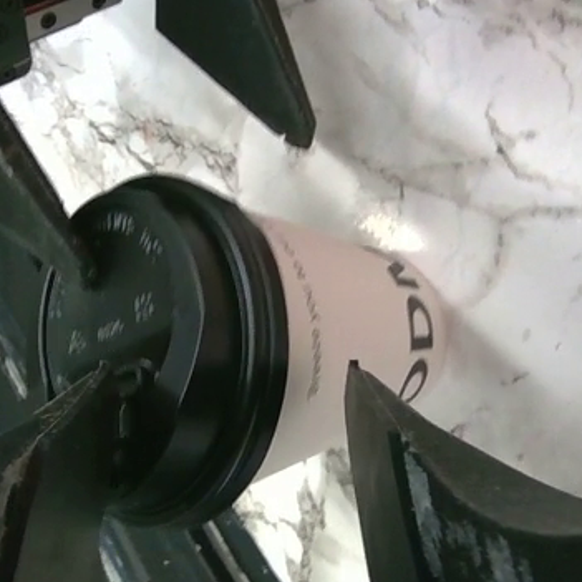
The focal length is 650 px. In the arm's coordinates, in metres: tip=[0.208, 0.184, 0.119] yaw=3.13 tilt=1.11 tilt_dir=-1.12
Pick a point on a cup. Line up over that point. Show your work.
Cup: pixel (236, 315)
Spot straight below the gripper: (230, 387)
Error right in the image ≈ 0.007 m
Error up in the image ≈ 0.016 m
Image right, in the arm's axes = (cos(yaw), sin(yaw)) = (cos(3.13), sin(3.13)) = (-1.000, 0.012)
Image up, in the arm's axes = (-sin(yaw), cos(yaw)) = (-0.012, -1.000)
Move = error right * image right + error up * image up = 0.007 * (-1.000, 0.012) + 0.016 * (-0.012, -1.000) = (-0.007, -0.016) m
Goal = tip + move = (0.208, 0.184) + (-0.007, -0.016) = (0.201, 0.168) m
Distance to move = sqrt((-0.007)^2 + (-0.016)^2) = 0.017 m
Already lined up (within 0.02 m)? 0.017 < 0.02, so yes
